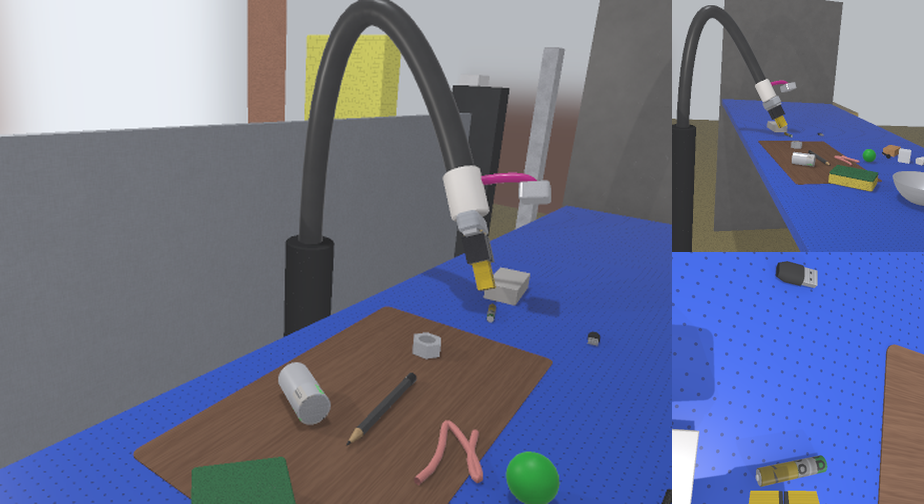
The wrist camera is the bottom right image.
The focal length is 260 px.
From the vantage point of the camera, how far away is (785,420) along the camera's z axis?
0.552 ft

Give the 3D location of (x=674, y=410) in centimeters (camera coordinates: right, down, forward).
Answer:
(-6.9, 1.8, 13.8)

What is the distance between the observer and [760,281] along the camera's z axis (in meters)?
0.177

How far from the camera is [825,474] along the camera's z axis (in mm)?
175

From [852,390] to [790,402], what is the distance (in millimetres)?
52

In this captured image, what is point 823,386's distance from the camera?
0.186 m

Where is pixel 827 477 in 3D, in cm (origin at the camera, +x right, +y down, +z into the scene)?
(1.9, 6.6, 17.5)

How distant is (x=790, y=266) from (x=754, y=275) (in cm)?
2.6

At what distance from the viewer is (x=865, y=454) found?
19.2 cm

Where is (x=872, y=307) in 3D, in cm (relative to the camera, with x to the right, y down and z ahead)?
(6.1, -5.8, 22.1)

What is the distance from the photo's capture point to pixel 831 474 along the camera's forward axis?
17.7 centimetres

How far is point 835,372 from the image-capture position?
0.632 feet

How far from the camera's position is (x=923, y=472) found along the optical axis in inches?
8.36

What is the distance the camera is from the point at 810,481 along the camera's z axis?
0.169 meters
